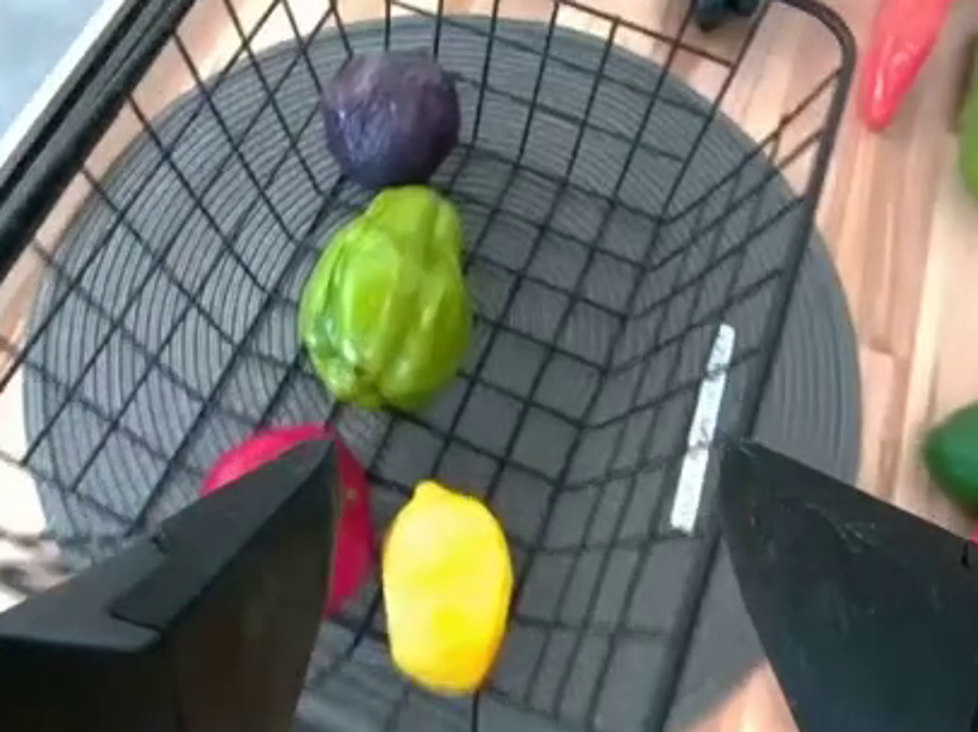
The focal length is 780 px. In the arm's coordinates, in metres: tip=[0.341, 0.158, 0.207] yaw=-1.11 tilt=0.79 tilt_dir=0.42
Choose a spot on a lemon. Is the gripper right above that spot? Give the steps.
Lemon: at (449, 588)
Where the gripper would land: (487, 612)
Error right in the picture ≈ -0.013 m
Error up in the picture ≈ 0.008 m
Picture right, in the arm's axes = (cos(yaw), sin(yaw)) = (cos(-1.11), sin(-1.11)) = (0.445, -0.896)
Picture up, in the arm's axes = (-sin(yaw), cos(yaw)) = (0.896, 0.445)
Move = error right × picture right + error up × picture up = -0.013 × (0.445, -0.896) + 0.008 × (0.896, 0.445) = (0.001, 0.015) m
Goal = tip + move = (0.341, 0.158) + (0.001, 0.015) = (0.342, 0.173) m
Distance to move = √(0.001² + 0.015²) = 0.015 m
Lined up (within 0.02 m)? 0.015 < 0.02, so yes
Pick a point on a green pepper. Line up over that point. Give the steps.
Green pepper: at (391, 302)
Where the gripper would land: (487, 612)
Error right in the picture ≈ -0.036 m
Error up in the picture ≈ 0.107 m
Picture right, in the arm's axes = (cos(yaw), sin(yaw)) = (cos(-1.11), sin(-1.11)) = (0.445, -0.896)
Picture up, in the arm's axes = (-sin(yaw), cos(yaw)) = (0.896, 0.445)
Move = error right × picture right + error up × picture up = -0.036 × (0.445, -0.896) + 0.107 × (0.896, 0.445) = (0.080, 0.080) m
Goal = tip + move = (0.341, 0.158) + (0.080, 0.080) = (0.421, 0.238) m
Distance to move = √(0.080² + 0.080²) = 0.113 m
Lined up before moving (within 0.02 m)? 0.113 ≥ 0.02, so no
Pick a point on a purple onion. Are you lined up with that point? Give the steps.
Purple onion: at (391, 116)
Where the gripper would land: (487, 612)
Error right in the picture ≈ -0.039 m
Error up in the picture ≈ 0.197 m
Picture right, in the arm's axes = (cos(yaw), sin(yaw)) = (cos(-1.11), sin(-1.11)) = (0.445, -0.896)
Picture up, in the arm's axes = (-sin(yaw), cos(yaw)) = (0.896, 0.445)
Move = error right × picture right + error up × picture up = -0.039 × (0.445, -0.896) + 0.197 × (0.896, 0.445) = (0.159, 0.123) m
Goal = tip + move = (0.341, 0.158) + (0.159, 0.123) = (0.500, 0.281) m
Distance to move = √(0.159² + 0.123²) = 0.201 m
Lined up (within 0.02 m)? 0.201 ≥ 0.02, so no
